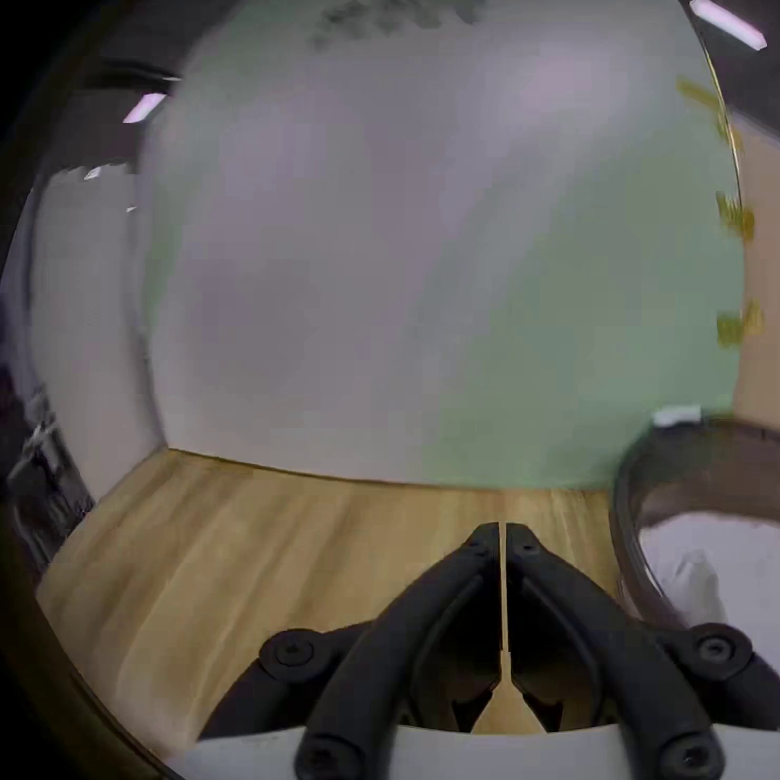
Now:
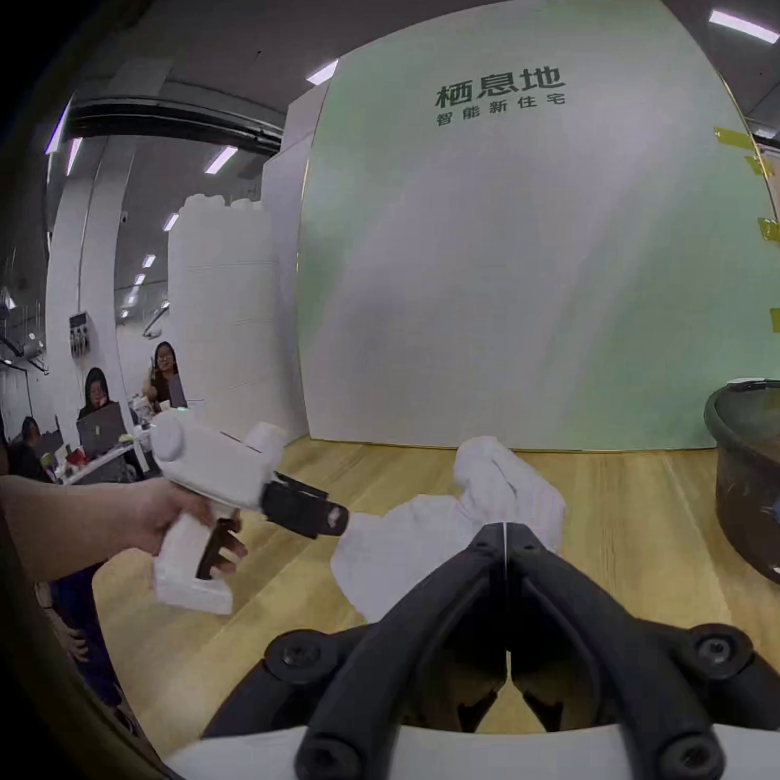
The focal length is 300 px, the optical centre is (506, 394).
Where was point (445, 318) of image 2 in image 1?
[284, 307]
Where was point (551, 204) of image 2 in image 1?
[435, 153]
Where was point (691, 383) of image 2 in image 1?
[602, 409]
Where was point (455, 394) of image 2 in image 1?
[298, 407]
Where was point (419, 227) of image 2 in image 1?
[269, 186]
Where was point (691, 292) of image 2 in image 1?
[616, 289]
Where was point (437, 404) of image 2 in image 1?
[280, 418]
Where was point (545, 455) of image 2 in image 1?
[408, 488]
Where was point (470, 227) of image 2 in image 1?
[325, 184]
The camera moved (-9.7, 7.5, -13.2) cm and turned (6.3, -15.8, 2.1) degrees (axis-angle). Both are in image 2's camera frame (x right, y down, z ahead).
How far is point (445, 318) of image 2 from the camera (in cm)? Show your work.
Match in image 1: (284, 307)
Lens distortion: too large to triangulate
Depth ≈ 56.1 cm
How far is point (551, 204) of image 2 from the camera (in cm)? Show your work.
Match in image 1: (435, 153)
Lens distortion: too large to triangulate
Depth ≈ 48.3 cm
